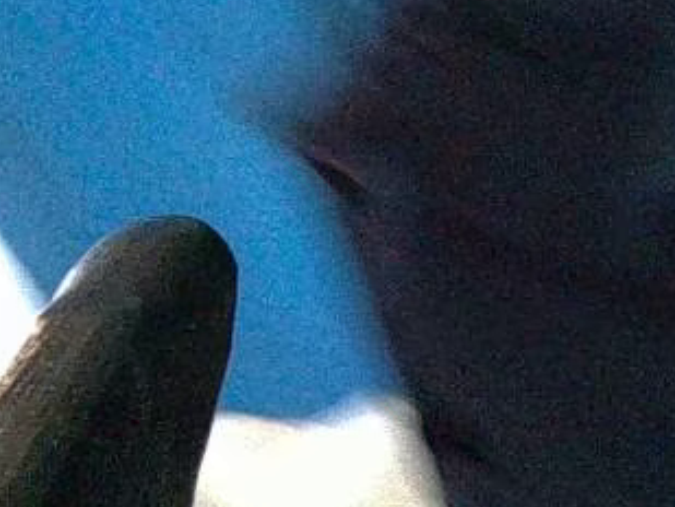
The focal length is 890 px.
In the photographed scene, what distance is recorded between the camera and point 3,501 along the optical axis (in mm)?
61

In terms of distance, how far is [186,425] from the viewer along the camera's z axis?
3.35 inches

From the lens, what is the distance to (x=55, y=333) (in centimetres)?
7.8

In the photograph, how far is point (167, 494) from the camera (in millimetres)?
84

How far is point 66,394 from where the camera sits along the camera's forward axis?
2.74 inches

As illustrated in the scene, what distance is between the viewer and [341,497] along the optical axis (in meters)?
0.848

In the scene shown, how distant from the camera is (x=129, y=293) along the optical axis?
0.273ft
